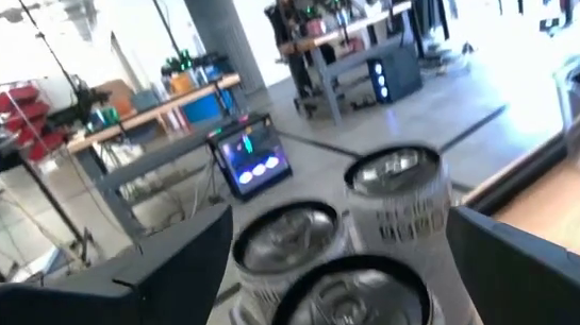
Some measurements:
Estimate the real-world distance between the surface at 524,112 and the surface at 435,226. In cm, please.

Estimated: 260.9 centimeters.

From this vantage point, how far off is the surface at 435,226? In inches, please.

Roughly 6.6 inches from the viewpoint.

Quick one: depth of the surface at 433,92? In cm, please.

Approximately 316.9 centimeters.

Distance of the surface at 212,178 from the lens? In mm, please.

Its depth is about 2893 millimeters.

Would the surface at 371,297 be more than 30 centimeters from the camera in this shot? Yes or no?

no

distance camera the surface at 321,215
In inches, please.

The depth is 6.7 inches.

